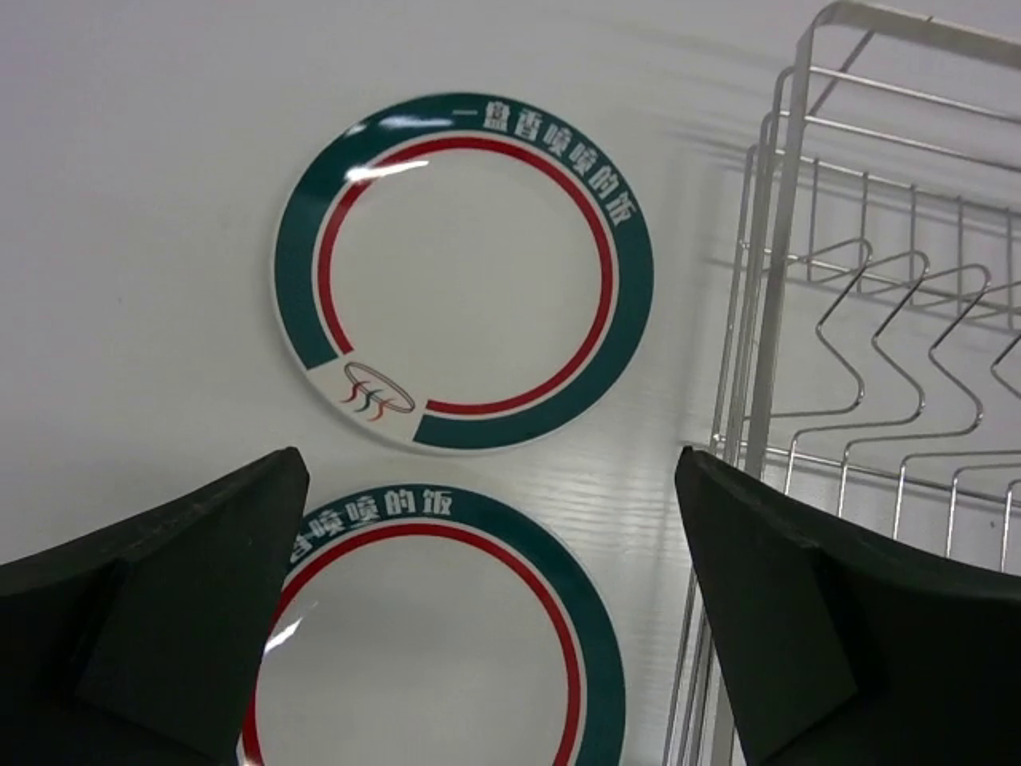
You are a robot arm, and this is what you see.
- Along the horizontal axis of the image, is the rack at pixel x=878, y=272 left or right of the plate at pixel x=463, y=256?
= right
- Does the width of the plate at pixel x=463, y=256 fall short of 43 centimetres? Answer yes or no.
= Yes.
